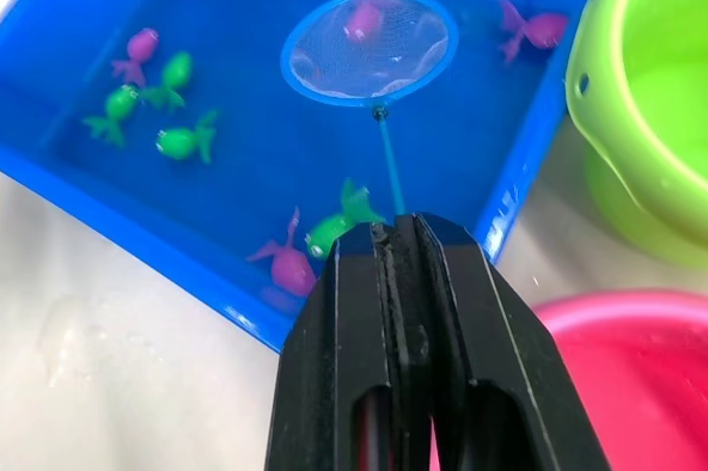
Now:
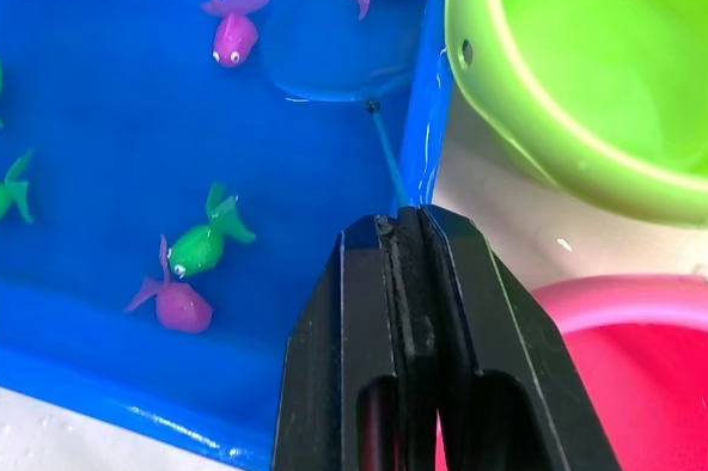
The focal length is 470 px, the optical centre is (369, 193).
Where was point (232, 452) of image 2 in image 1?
hidden
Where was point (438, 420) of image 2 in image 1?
on the gripper
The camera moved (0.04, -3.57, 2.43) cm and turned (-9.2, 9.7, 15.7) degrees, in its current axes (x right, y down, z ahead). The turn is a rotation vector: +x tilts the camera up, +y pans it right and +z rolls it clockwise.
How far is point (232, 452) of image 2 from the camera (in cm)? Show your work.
Match in image 1: hidden, so can't triangulate
Depth by eye ≈ 11.1 cm
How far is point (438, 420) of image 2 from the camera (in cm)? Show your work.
Match in image 1: it moves with the camera, so can't triangulate
Depth by eye ≈ 6.5 cm
